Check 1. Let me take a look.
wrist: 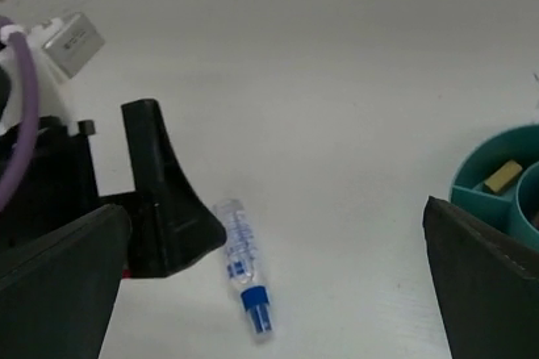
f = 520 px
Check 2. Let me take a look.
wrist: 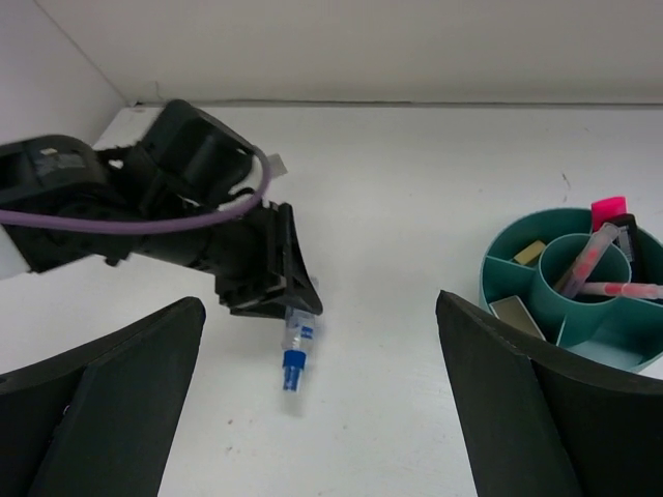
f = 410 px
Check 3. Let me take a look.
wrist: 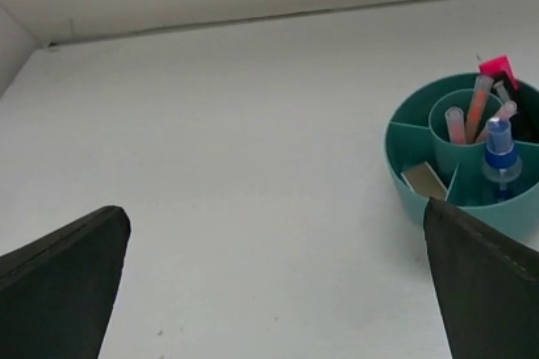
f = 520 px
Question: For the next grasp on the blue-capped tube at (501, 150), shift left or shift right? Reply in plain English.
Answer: Right for the blue-capped tube at (501, 150).

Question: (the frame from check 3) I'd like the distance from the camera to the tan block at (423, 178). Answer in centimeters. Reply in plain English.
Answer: It's about 47.2 centimetres away.

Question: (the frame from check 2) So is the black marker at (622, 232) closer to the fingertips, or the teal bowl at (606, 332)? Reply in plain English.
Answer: The black marker sits closer.

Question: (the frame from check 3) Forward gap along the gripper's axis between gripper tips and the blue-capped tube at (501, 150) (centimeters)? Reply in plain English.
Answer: About 16.1 centimetres, forward only.

